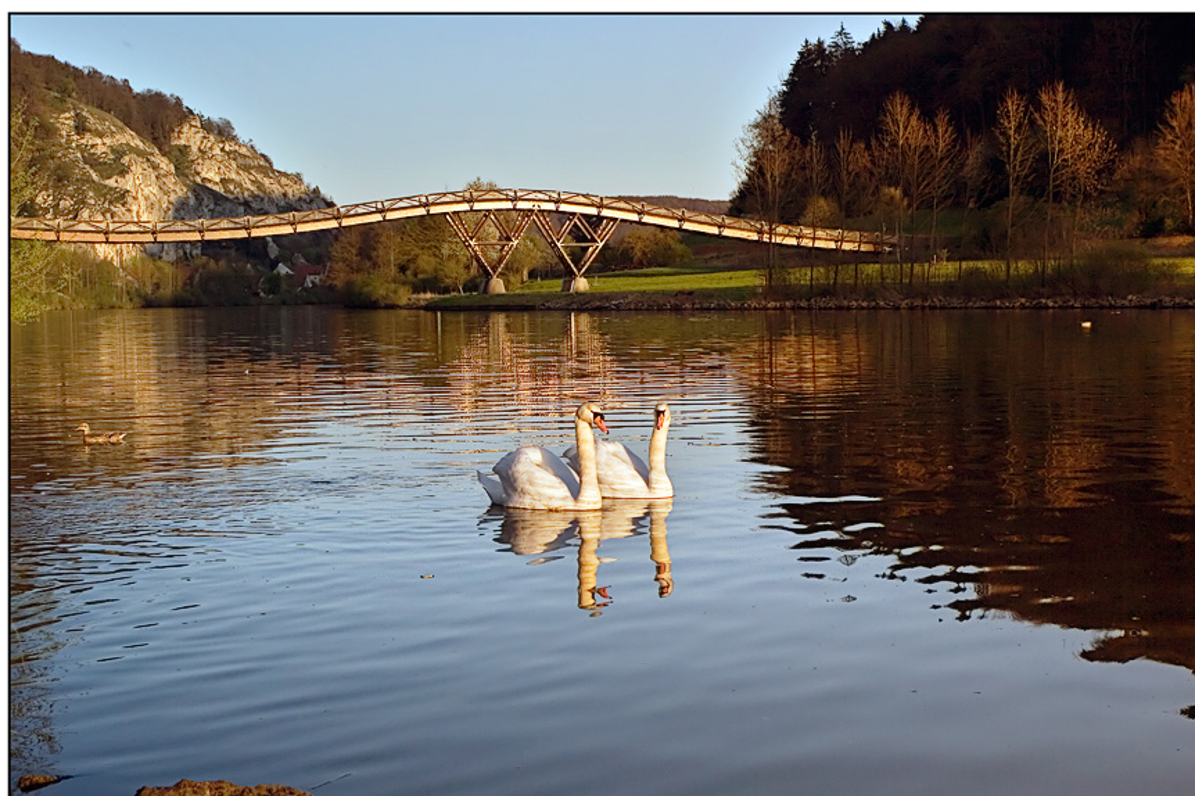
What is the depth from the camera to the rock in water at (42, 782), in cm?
787.1
